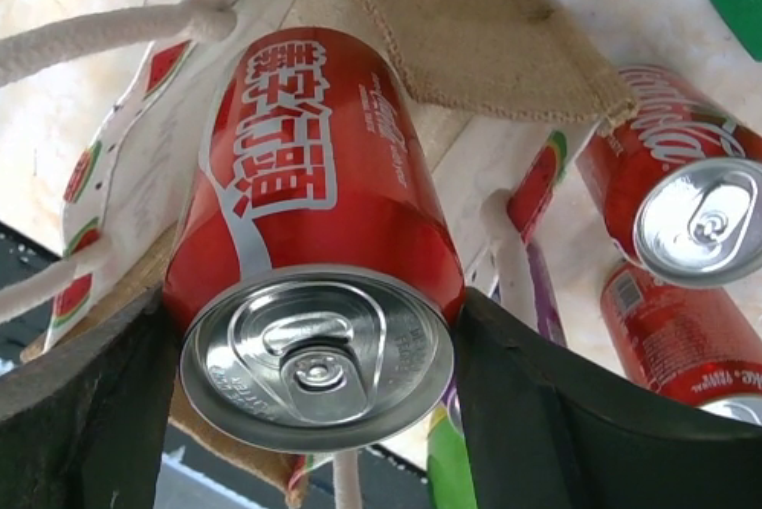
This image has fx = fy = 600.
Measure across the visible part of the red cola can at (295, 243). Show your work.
True span ≈ 5.6 cm
Opposite edges: (167, 272), (440, 211)
Span in the image = √((440 - 167)² + (272 - 211)²) = 280 px
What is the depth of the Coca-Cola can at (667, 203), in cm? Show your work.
True span ≈ 6.3 cm
Opposite edges: (628, 257), (731, 117)
Span in the image = √((731 - 628)² + (257 - 117)²) = 174 px
Distance from the camera = focal length × true span / span in the image = 600 × 6.3 / 174 = 21.7 cm
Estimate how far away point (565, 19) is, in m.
0.277
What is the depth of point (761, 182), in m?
0.206
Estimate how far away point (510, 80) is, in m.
0.187
